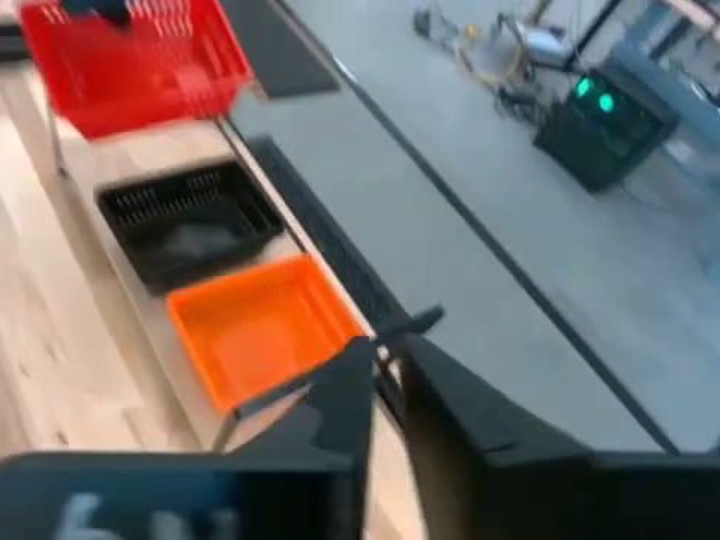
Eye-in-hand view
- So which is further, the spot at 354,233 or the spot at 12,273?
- The spot at 354,233 sits farther back.
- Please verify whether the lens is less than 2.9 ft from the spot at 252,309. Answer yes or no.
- Yes.
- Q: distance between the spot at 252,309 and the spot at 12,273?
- About 0.8 ft, straight-line.
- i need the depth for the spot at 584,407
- Roughly 5.9 ft from the viewpoint.
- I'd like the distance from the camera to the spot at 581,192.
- Roughly 8.7 ft from the viewpoint.
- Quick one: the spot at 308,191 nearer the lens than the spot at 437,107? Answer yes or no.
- Yes.
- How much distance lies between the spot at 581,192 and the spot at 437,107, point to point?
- Approximately 3.0 ft.
